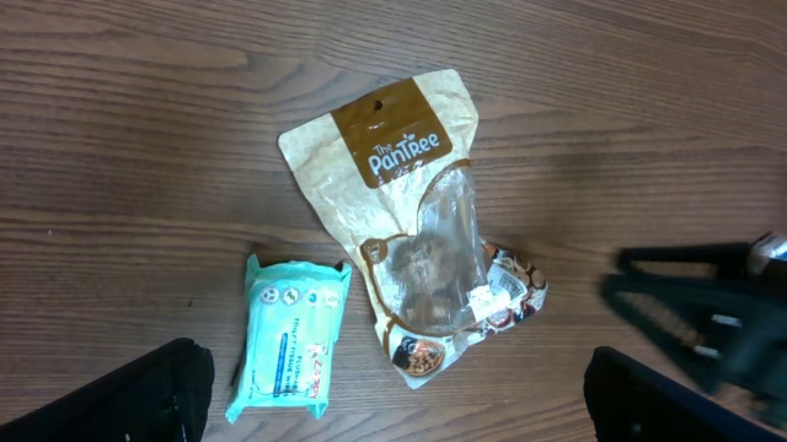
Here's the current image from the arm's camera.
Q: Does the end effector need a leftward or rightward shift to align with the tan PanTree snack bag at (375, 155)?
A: left
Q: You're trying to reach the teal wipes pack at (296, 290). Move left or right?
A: left
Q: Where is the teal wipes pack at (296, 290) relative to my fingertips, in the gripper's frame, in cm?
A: 7.2 cm to the left; 10.2 cm down; 17.0 cm forward
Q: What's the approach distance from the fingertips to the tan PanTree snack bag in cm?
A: 20.6 cm
